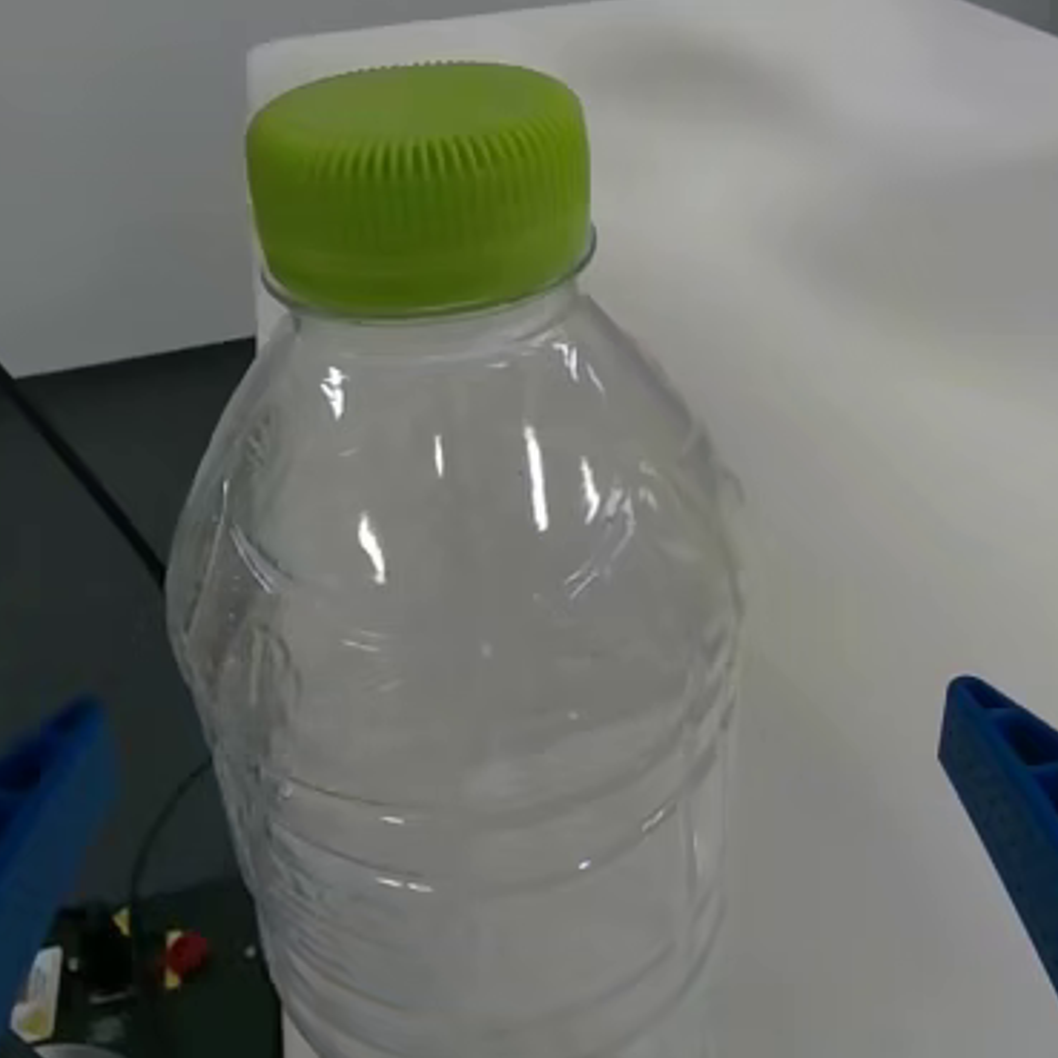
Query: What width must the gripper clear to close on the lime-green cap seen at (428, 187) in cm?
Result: 3.0 centimeters.
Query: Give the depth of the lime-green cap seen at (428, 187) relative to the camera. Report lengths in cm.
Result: 9.1 centimeters.
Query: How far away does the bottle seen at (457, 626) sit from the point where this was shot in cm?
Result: 10.0 centimeters.
